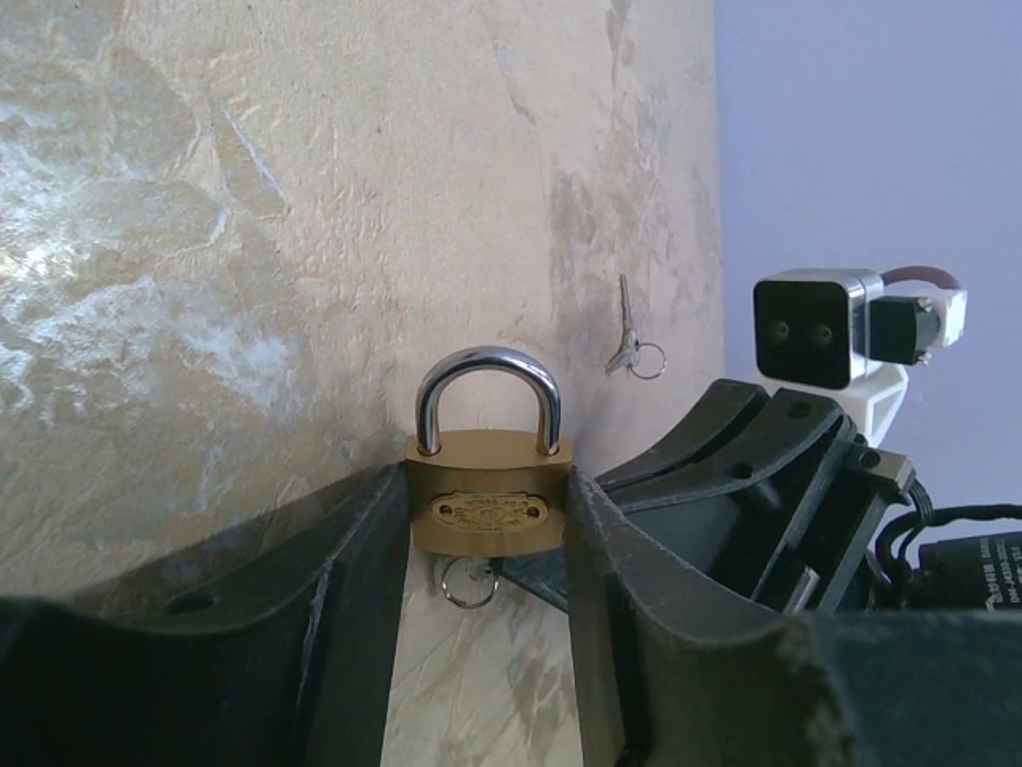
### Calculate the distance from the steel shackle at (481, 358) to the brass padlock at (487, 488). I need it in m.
0.028 m.

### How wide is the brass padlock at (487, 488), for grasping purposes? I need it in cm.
3.7 cm.

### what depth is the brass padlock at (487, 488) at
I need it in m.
0.134 m.

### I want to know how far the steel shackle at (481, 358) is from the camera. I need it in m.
0.128 m.

